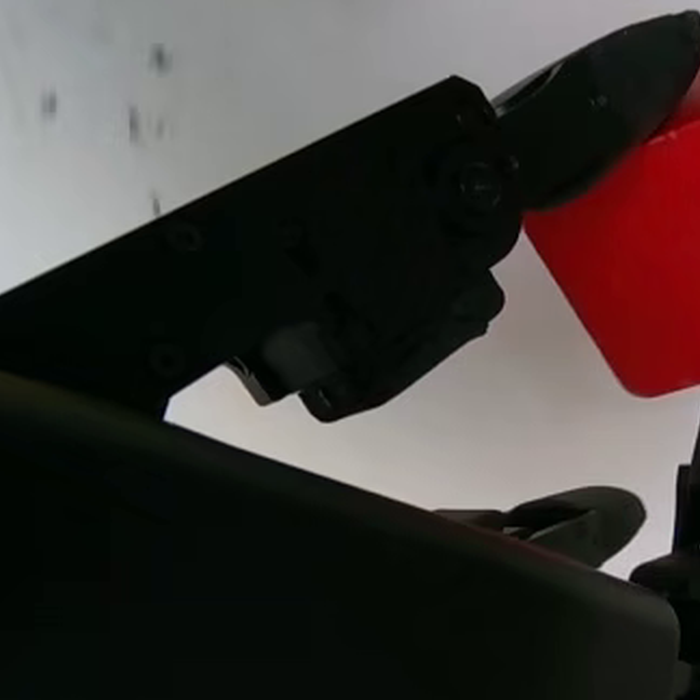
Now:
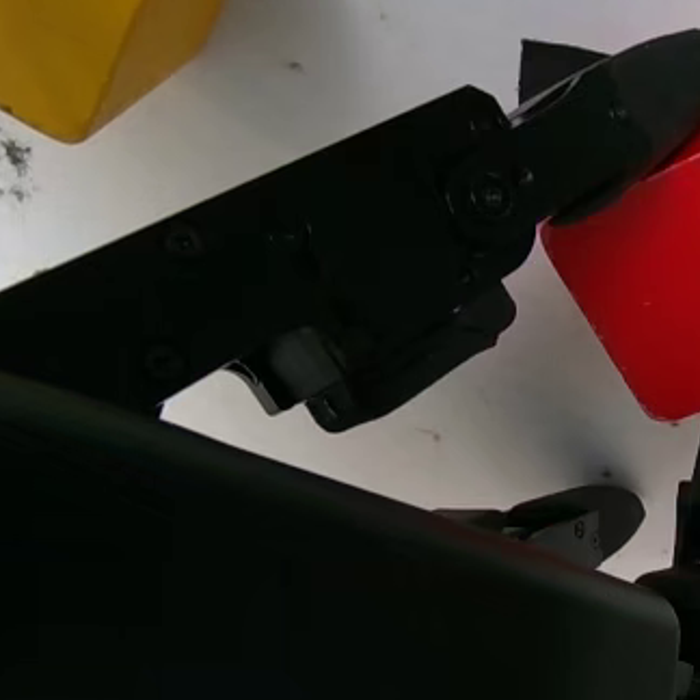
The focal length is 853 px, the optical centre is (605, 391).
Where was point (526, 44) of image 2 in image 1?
out of view
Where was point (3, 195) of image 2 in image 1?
out of view
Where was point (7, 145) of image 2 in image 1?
out of view
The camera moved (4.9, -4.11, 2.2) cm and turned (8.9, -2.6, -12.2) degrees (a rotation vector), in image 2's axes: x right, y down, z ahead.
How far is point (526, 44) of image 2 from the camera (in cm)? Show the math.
Same point in image 1: out of view, so can't triangulate
Depth by eye ≈ 16.9 cm
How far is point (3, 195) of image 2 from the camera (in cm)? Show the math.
Same point in image 1: out of view, so can't triangulate
Depth by eye ≈ 18.5 cm
